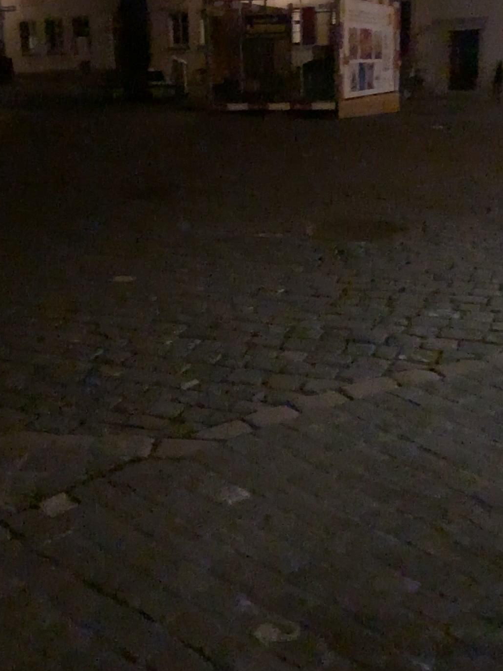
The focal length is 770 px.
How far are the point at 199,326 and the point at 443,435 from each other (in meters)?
1.52

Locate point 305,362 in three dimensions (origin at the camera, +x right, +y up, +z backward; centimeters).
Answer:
(23, -12, -327)

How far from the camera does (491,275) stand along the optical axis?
4.32 m

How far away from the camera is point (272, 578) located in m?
1.90

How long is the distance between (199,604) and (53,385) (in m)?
1.56

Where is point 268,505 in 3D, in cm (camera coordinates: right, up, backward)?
(5, -48, -223)

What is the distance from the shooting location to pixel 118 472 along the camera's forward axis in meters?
2.47

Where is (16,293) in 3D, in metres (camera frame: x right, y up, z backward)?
(-1.31, 0.23, -4.33)

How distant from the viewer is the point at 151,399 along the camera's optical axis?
300 cm

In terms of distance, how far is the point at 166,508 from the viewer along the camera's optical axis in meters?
2.24

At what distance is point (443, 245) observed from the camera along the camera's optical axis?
16.2 ft

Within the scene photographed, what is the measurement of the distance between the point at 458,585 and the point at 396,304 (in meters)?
2.23

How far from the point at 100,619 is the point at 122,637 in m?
0.09

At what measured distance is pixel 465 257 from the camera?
15.4 feet

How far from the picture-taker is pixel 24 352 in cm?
351

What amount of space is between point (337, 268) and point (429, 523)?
2.66 m

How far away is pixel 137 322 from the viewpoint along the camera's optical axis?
3824 mm
